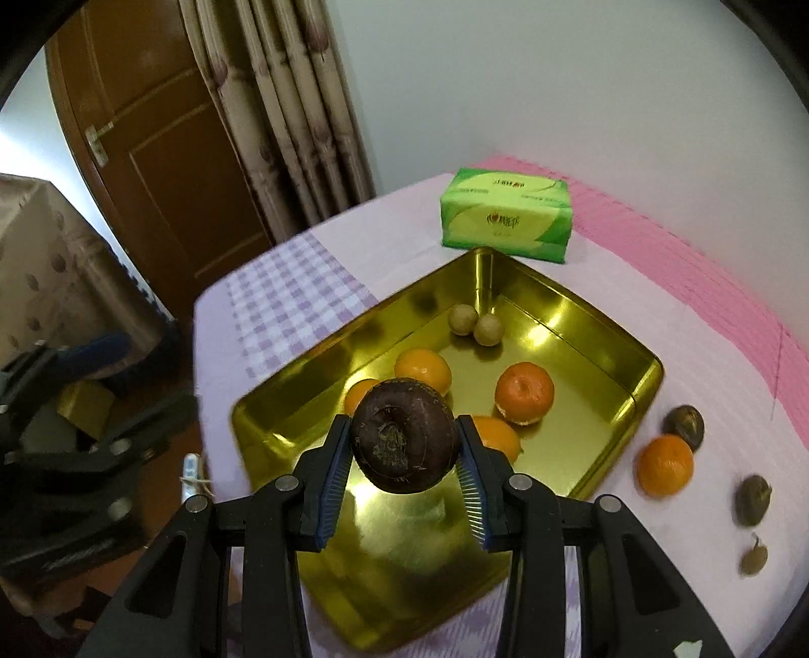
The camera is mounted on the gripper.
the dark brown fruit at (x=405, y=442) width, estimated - 3.7 centimeters
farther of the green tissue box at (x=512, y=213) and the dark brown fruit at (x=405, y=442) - the green tissue box
